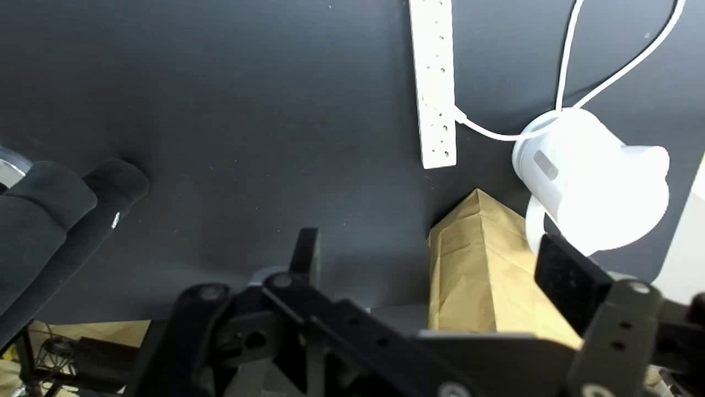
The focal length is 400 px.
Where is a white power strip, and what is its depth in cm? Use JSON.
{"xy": [434, 127], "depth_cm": 60.0}
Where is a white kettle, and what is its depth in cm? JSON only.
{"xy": [593, 178], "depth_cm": 47.3}
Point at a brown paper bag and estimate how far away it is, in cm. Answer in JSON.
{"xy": [488, 298], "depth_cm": 48.8}
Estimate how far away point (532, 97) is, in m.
0.596
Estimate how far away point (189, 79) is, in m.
0.600
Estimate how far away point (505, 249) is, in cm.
57.4
